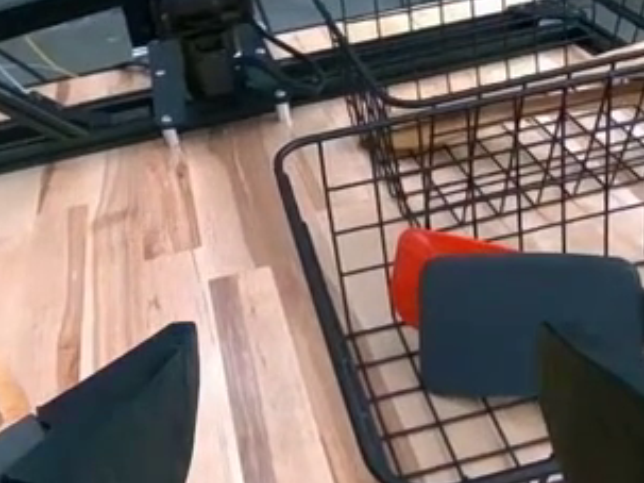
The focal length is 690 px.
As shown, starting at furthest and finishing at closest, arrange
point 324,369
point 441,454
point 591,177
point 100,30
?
point 100,30, point 591,177, point 324,369, point 441,454

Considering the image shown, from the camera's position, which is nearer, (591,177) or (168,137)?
(591,177)

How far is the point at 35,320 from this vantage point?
0.473 metres

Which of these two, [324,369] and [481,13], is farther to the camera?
[481,13]

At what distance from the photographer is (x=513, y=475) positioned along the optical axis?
20.4 centimetres

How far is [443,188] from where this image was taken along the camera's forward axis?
54.0 cm

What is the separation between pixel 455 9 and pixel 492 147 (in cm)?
27.6

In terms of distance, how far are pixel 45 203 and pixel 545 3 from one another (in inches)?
21.80

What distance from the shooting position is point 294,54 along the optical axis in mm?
706

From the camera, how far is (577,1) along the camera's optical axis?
2.421 feet

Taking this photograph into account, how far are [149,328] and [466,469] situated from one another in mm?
221

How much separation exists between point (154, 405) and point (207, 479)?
299 millimetres

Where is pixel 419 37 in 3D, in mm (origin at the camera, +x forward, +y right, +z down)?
(728, 104, -218)

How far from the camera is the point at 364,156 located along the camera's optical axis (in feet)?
1.929

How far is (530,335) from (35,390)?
11.62 inches

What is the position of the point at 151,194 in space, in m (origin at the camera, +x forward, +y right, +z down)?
(0.579, -0.144, -0.040)

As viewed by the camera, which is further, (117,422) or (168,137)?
(168,137)

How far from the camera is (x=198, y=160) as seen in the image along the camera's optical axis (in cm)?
61.3

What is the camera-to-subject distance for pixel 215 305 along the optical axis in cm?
46.3

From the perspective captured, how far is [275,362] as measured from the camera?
418 mm

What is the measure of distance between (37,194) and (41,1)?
400 millimetres

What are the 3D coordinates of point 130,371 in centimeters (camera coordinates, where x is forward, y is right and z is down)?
(8.5, -2.4, 1.6)

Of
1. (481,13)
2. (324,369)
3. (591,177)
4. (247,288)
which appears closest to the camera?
(324,369)
